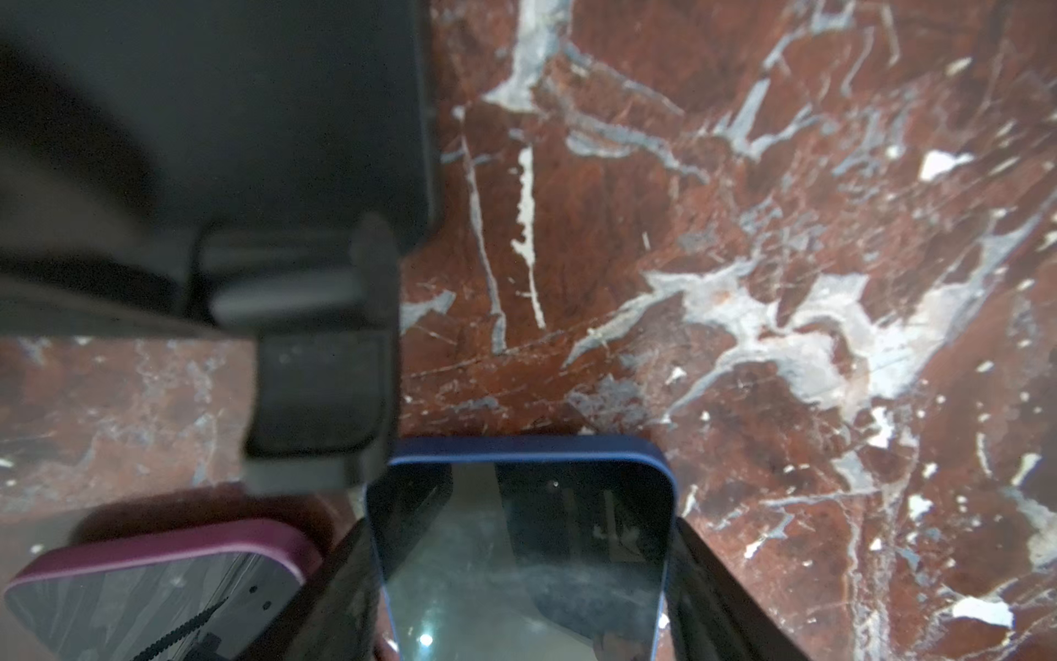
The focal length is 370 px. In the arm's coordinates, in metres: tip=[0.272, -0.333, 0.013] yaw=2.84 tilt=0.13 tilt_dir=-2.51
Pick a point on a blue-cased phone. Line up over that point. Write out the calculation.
Blue-cased phone: pixel (527, 502)
Spot straight below the gripper: (526, 537)
Gap right in the picture ≈ 0.000 m
Gap up in the picture ≈ 0.017 m
Picture right, in the arm's axes = (cos(yaw), sin(yaw)) = (cos(2.84), sin(2.84)) = (-0.955, 0.297)
Picture up, in the arm's axes = (-sin(yaw), cos(yaw)) = (-0.297, -0.955)
Move = gap right × picture right + gap up × picture up = 0.000 × (-0.955, 0.297) + 0.017 × (-0.297, -0.955) = (-0.005, -0.016) m
Target = tip + move = (0.272, -0.333) + (-0.005, -0.016) = (0.267, -0.349) m
Length of the move = √((-0.005)² + (-0.016)²) = 0.017 m
Lined up before moving (within 0.02 m)? 0.017 < 0.02, so yes
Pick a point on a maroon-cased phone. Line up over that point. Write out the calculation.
Maroon-cased phone: pixel (161, 576)
Spot straight below the gripper: (526, 537)
Gap right in the picture ≈ -0.086 m
Gap up in the picture ≈ 0.000 m
Picture right, in the arm's axes = (cos(yaw), sin(yaw)) = (cos(2.84), sin(2.84)) = (-0.955, 0.297)
Picture up, in the arm's axes = (-sin(yaw), cos(yaw)) = (-0.297, -0.955)
Move = gap right × picture right + gap up × picture up = -0.086 × (-0.955, 0.297) + 0.000 × (-0.297, -0.955) = (0.082, -0.026) m
Target = tip + move = (0.272, -0.333) + (0.082, -0.026) = (0.354, -0.359) m
Length of the move = √(0.082² + (-0.026)²) = 0.086 m
Lined up before moving (within 0.02 m)? 0.086 ≥ 0.02, so no
